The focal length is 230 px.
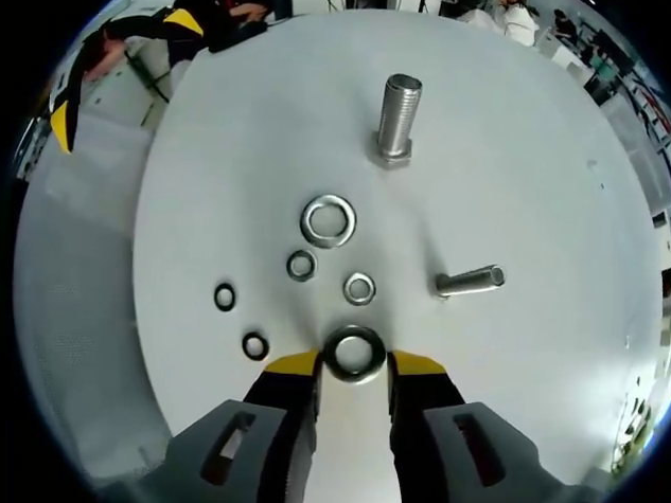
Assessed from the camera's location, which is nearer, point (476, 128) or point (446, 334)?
point (446, 334)

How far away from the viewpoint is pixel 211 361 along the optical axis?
12.4 centimetres

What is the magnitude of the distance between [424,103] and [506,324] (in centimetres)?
19.6

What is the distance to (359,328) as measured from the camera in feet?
0.406

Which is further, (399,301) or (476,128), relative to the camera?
(476,128)

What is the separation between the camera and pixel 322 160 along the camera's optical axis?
0.151m

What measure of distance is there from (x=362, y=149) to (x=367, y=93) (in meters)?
0.073

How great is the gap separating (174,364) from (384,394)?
15.6cm

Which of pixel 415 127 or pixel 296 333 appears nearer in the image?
pixel 296 333

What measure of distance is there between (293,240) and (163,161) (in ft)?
0.594

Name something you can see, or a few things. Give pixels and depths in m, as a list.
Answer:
- large upright bolt (398, 119): 0.105 m
- thin small bolt (470, 282): 0.086 m

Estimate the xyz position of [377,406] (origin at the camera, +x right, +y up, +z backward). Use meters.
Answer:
(0.025, -0.094, -0.112)

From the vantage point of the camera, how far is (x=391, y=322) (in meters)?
0.123

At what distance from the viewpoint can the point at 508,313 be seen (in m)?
0.117

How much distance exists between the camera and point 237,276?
13.6cm

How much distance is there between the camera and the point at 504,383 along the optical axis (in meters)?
0.105

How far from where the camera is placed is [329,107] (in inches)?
6.49

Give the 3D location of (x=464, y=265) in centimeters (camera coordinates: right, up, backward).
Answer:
(8.3, -0.9, -12.7)
